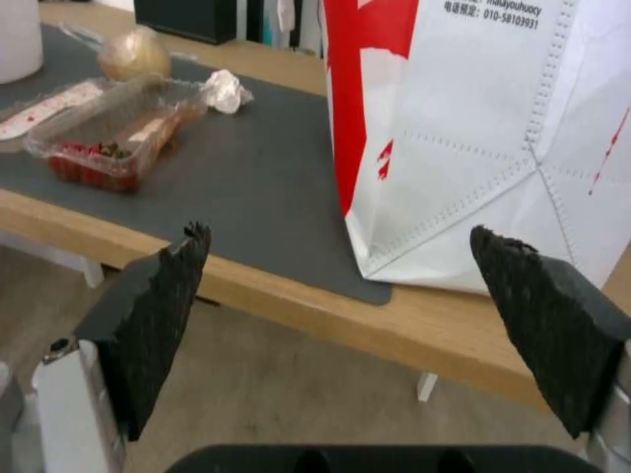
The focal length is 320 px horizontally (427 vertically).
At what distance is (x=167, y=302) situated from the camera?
0.092 m

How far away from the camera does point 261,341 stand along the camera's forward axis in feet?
3.777

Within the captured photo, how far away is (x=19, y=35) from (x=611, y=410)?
600 mm

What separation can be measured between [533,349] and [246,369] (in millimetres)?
1066

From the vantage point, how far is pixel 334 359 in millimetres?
1152

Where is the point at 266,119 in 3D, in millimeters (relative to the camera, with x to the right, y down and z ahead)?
(-72, -127, 468)

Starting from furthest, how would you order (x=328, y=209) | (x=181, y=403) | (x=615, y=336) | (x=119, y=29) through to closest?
(x=181, y=403), (x=119, y=29), (x=328, y=209), (x=615, y=336)

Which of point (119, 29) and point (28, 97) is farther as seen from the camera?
point (119, 29)

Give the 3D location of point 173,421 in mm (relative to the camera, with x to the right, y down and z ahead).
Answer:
(-414, 406, 924)

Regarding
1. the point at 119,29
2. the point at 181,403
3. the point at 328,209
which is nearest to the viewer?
the point at 328,209

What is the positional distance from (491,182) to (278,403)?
3.050 ft

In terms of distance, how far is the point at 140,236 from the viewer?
266 mm

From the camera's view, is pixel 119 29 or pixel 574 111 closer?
pixel 574 111

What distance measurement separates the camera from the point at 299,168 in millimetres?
385

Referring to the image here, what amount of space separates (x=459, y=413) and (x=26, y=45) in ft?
4.235

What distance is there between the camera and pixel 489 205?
0.227m

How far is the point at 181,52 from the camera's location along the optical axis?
0.639 metres

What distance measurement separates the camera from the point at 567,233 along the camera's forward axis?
23.3 centimetres

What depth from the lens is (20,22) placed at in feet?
1.319

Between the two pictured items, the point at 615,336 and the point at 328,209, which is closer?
the point at 615,336

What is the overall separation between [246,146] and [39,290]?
1.225m

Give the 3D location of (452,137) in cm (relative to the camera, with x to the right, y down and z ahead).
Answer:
(9.3, -5.0, 21.5)

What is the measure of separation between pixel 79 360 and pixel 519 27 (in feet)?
0.778
